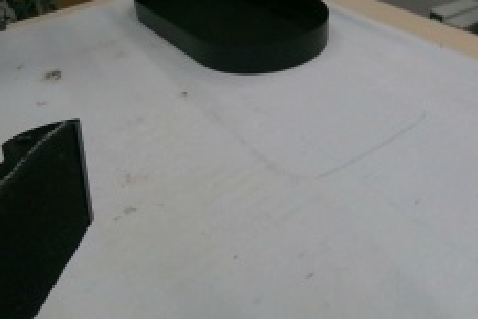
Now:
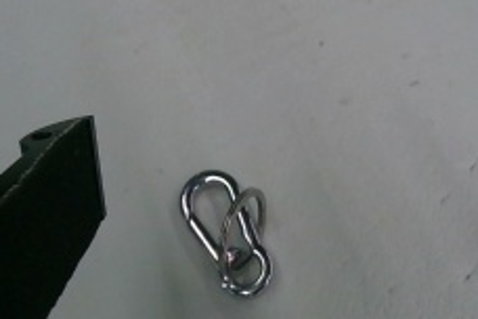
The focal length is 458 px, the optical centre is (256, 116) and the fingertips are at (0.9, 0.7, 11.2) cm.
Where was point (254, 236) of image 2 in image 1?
out of view
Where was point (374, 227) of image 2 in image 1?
out of view
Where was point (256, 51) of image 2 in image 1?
[184, 273]
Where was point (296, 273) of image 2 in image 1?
out of view
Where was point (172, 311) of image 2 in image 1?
out of view
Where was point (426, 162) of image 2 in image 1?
out of view
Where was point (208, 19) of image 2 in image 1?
[145, 254]
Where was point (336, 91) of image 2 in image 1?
[249, 294]
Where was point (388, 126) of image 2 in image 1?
[293, 315]
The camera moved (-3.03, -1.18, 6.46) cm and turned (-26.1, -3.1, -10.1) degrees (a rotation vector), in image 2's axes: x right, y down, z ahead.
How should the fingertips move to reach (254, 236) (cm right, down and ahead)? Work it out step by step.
Match in image 1: out of view, so can't triangulate
Depth ≈ 16.1 cm
Right of the camera = (x - centre x) * depth / focal length = (254 - 256) * 16.1 / 458 = -0.1 cm
Down from the camera = (y - centre y) * depth / focal length = (236 - 116) * 16.1 / 458 = 4.2 cm
Offset = (right, down, depth) - fingertips = (-0.1, 4.2, 16.1) - (0.9, 0.7, 11.2) = (-1.0, 3.5, 4.9) cm
Between the fingers? no
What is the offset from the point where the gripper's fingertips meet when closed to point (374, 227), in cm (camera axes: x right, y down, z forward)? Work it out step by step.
Match in image 1: out of view, so can't triangulate
Depth ≈ 16.6 cm
Right of the camera = (x - centre x) * depth / focal length = (374 - 256) * 16.6 / 458 = 4.3 cm
Down from the camera = (y - centre y) * depth / focal length = (227 - 116) * 16.6 / 458 = 4.0 cm
Offset = (right, down, depth) - fingertips = (4.3, 4.0, 16.6) - (0.9, 0.7, 11.2) = (3.4, 3.3, 5.4) cm
Between the fingers? no
